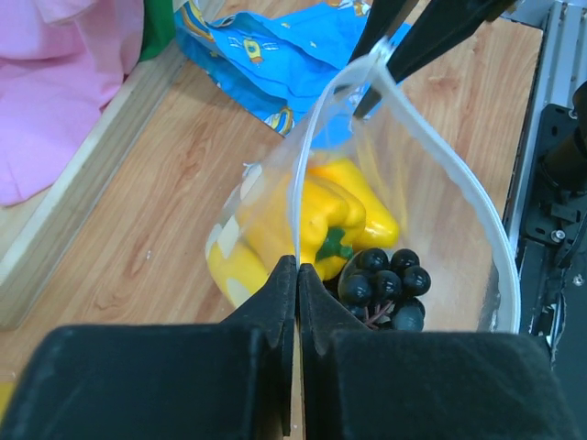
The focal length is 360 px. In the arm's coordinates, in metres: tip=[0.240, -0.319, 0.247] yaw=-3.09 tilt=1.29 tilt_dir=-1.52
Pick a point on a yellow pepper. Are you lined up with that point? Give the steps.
Yellow pepper: pixel (380, 233)
Going straight down, the gripper lands at: (301, 333)
Offset right in the image ≈ 0.056 m
Offset up in the image ≈ 0.055 m
Image right, in the arm's axes = (cos(yaw), sin(yaw)) = (cos(-3.09), sin(-3.09)) = (-0.999, -0.052)
Image up, in the arm's axes = (-sin(yaw), cos(yaw)) = (0.052, -0.999)
Move = offset right × image right + offset up × image up = 0.056 × (-0.999, -0.052) + 0.055 × (0.052, -0.999) = (-0.053, -0.058) m
Target = tip + move = (0.240, -0.319) + (-0.053, -0.058) = (0.187, -0.377) m
Length of the move = √((-0.053)² + (-0.058)²) = 0.079 m
Lined up (within 0.02 m)? 0.079 ≥ 0.02, so no
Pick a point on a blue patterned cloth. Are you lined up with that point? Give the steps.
Blue patterned cloth: pixel (273, 64)
Going straight down, the gripper lands at: (301, 333)
Offset right in the image ≈ -0.041 m
Offset up in the image ≈ 0.314 m
Image right, in the arm's axes = (cos(yaw), sin(yaw)) = (cos(-3.09), sin(-3.09)) = (-0.999, -0.052)
Image up, in the arm's axes = (-sin(yaw), cos(yaw)) = (0.052, -0.999)
Move = offset right × image right + offset up × image up = -0.041 × (-0.999, -0.052) + 0.314 × (0.052, -0.999) = (0.057, -0.312) m
Target = tip + move = (0.240, -0.319) + (0.057, -0.312) = (0.297, -0.631) m
Length of the move = √(0.057² + (-0.312)²) = 0.317 m
Lined up (within 0.02 m)? 0.317 ≥ 0.02, so no
